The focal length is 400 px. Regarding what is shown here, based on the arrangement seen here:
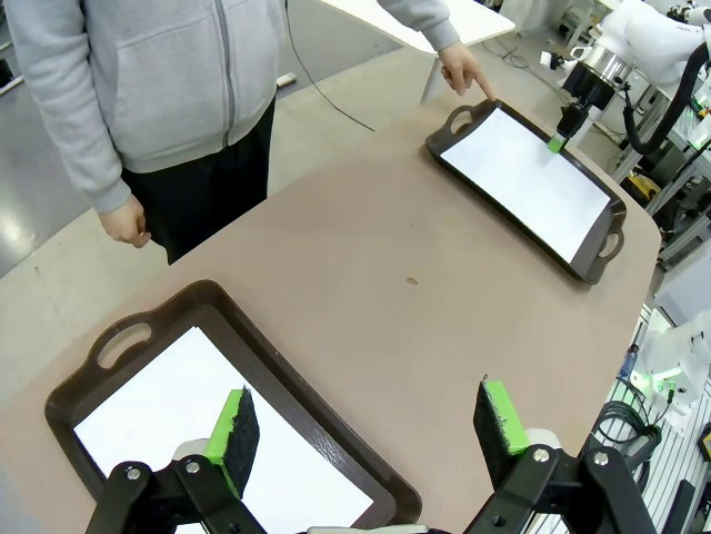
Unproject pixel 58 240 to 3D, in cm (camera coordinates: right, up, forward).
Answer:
(-128.0, 12.3, 142.1)

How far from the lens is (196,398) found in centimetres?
42.9

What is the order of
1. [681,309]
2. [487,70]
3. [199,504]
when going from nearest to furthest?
[199,504] < [681,309] < [487,70]

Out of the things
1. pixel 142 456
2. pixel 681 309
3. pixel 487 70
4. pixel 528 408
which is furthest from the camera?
pixel 487 70

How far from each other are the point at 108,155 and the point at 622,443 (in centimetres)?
104.4

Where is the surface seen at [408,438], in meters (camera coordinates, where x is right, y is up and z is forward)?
(0.068, -0.205, 0.455)

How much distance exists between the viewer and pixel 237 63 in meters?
0.517

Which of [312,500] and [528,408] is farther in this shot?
[528,408]

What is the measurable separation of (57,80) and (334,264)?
17.97 inches

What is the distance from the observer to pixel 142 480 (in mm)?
81

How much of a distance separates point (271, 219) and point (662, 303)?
7.370 ft

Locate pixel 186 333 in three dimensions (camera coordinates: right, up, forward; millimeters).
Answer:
(-205, -79, 466)

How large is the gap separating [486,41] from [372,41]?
124.3cm

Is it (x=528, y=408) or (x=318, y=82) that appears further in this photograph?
(x=318, y=82)

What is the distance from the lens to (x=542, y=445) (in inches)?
3.63

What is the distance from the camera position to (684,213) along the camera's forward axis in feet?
6.065

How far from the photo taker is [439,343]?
20.62 inches

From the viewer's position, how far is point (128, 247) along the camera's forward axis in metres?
1.471

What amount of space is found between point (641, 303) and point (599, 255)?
134 mm

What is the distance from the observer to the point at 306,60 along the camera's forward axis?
2.180 metres

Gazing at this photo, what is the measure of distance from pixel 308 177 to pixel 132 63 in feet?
1.048

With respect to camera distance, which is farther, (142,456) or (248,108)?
(248,108)

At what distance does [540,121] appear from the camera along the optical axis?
32.80 inches
